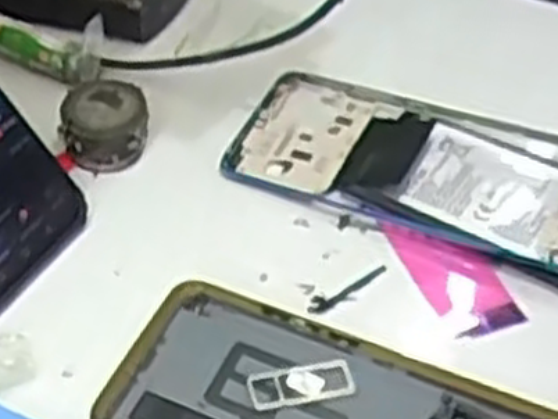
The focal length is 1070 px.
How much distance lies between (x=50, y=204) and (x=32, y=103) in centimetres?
10.1

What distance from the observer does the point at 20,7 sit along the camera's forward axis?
1.830ft

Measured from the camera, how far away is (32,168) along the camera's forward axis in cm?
44.0

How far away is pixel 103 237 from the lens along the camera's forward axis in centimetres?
45.3

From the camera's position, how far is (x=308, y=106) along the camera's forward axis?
50.8 centimetres

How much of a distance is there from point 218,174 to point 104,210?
0.175ft

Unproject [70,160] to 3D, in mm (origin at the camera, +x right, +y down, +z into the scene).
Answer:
(-94, -22, 476)

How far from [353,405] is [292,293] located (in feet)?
0.196

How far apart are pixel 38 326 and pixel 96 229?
0.188 feet

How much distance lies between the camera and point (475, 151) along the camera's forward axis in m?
0.480

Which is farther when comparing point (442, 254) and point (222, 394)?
point (442, 254)

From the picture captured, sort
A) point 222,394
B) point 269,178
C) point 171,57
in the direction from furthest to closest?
point 171,57, point 269,178, point 222,394

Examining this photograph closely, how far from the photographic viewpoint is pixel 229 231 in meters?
0.458

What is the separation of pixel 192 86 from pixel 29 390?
190 millimetres

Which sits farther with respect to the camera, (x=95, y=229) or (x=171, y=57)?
(x=171, y=57)

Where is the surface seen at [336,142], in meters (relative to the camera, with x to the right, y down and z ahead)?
(0.026, -0.030, 0.486)

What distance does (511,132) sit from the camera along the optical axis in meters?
0.483

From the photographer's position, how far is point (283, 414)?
15.17 inches

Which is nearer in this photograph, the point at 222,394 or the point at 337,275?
the point at 222,394

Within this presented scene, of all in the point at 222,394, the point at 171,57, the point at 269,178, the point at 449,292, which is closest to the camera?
the point at 222,394

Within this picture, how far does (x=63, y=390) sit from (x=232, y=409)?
2.49 inches

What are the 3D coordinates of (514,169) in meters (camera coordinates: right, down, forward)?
(0.101, -0.017, 0.472)

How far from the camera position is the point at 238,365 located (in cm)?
40.1
